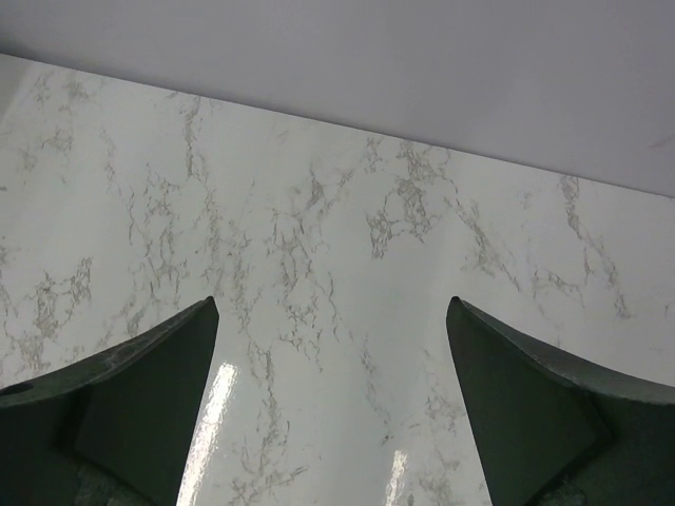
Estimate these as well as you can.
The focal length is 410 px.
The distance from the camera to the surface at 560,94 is 32cm.
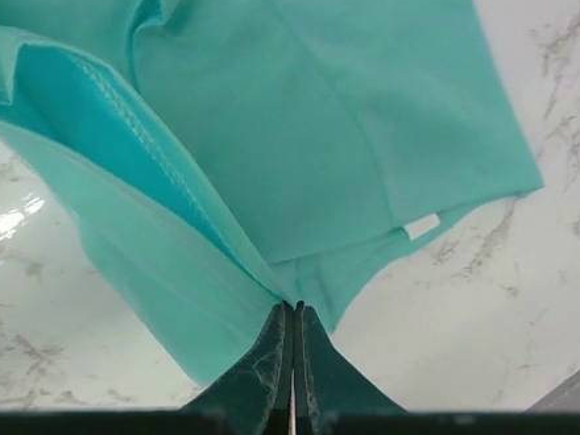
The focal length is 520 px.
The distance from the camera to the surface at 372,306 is 34cm.
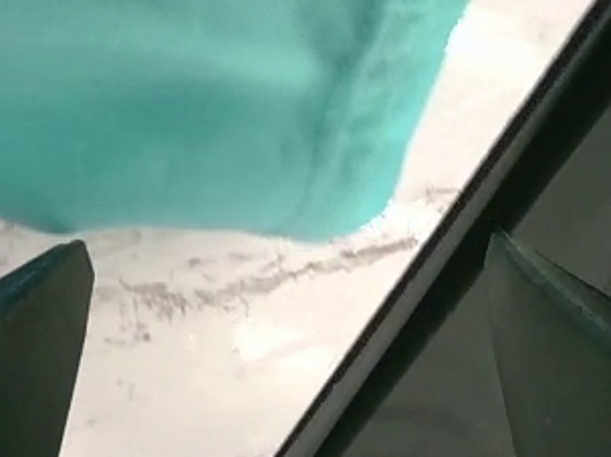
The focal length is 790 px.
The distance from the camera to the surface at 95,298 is 20cm.
